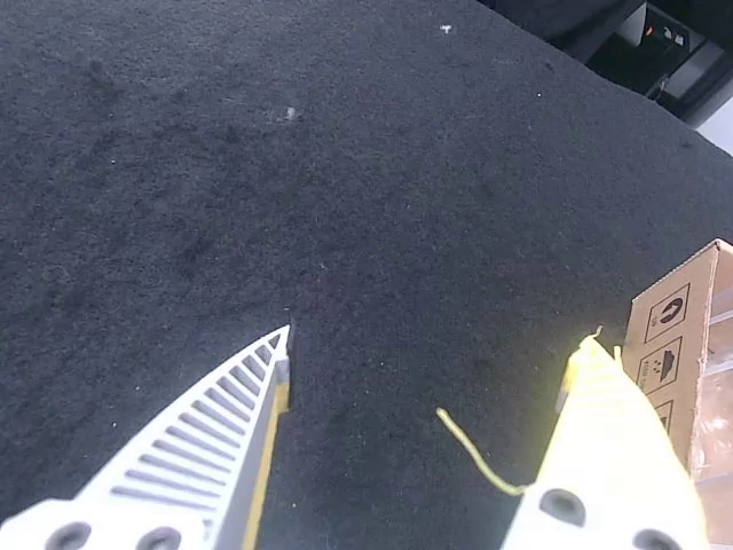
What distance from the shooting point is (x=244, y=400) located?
104 mm

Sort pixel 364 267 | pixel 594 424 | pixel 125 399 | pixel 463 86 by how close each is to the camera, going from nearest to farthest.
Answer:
1. pixel 594 424
2. pixel 125 399
3. pixel 364 267
4. pixel 463 86

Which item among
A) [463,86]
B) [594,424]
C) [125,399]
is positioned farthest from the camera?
[463,86]

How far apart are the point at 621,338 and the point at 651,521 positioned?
0.191m

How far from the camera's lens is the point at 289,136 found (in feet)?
0.816

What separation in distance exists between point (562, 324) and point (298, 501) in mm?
142

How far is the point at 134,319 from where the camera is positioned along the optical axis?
18.4 centimetres

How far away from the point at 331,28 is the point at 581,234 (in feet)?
0.599

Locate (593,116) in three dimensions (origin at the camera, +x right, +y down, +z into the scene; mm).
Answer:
(156, -98, 340)

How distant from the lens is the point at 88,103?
22.5 centimetres

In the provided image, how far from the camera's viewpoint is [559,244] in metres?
0.266

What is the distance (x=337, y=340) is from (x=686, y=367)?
12.8 centimetres

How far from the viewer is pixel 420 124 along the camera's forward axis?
0.283 meters

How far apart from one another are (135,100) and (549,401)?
8.69 inches

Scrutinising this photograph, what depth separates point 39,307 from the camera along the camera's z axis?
177mm

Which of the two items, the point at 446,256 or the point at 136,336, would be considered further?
the point at 446,256

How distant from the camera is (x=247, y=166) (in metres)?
0.232

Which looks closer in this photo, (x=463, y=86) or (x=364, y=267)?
(x=364, y=267)

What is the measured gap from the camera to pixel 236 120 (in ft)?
0.801

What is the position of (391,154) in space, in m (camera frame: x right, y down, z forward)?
(0.019, -0.058, 0.264)

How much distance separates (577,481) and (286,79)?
0.785 ft

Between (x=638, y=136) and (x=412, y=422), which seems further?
(x=638, y=136)

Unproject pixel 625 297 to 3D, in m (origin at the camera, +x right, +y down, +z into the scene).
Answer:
(0.136, 0.015, 0.260)
